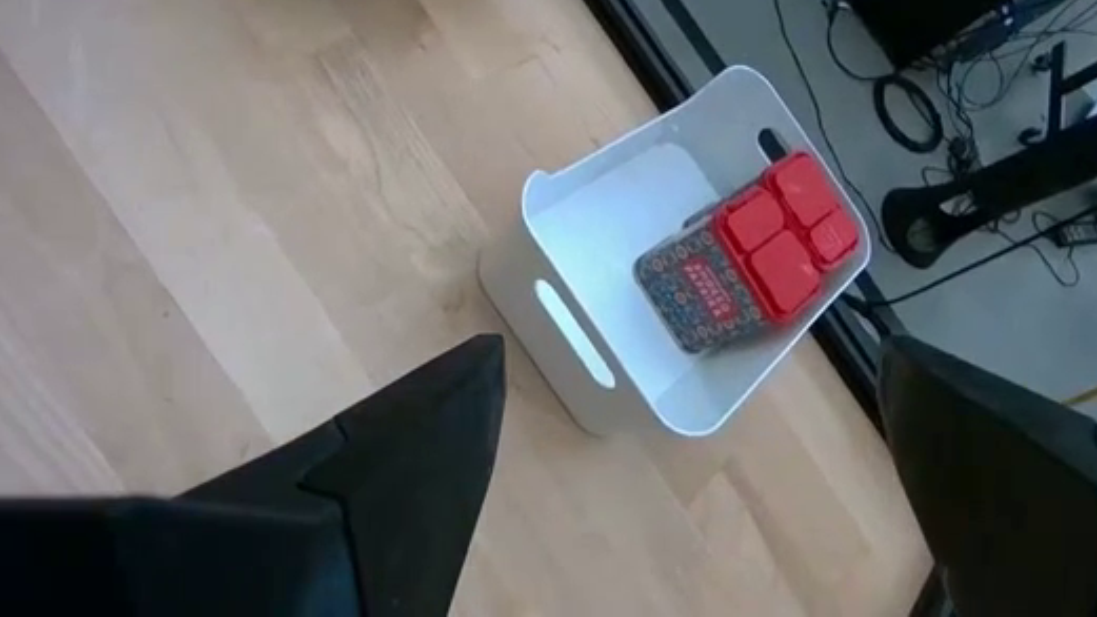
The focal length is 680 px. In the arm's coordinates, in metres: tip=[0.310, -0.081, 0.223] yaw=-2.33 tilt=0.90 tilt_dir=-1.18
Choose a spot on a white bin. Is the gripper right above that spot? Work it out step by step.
White bin: pixel (590, 243)
Spot straight below the gripper: (406, 484)
Offset right in the picture ≈ 0.086 m
Offset up in the picture ≈ 0.136 m
Picture right, in the arm's axes = (cos(yaw), sin(yaw)) = (cos(-2.33), sin(-2.33)) = (-0.688, -0.725)
Picture up, in the arm's axes = (-sin(yaw), cos(yaw)) = (0.725, -0.688)
Move = offset right * picture right + offset up * picture up = 0.086 * (-0.688, -0.725) + 0.136 * (0.725, -0.688) = (0.039, -0.156) m
New position = tip + move = (0.310, -0.081) + (0.039, -0.156) = (0.349, -0.237) m
Distance to move = sqrt(0.039^2 + (-0.156)^2) = 0.161 m
Lined up (within 0.02 m)? 0.161 >= 0.02, so no
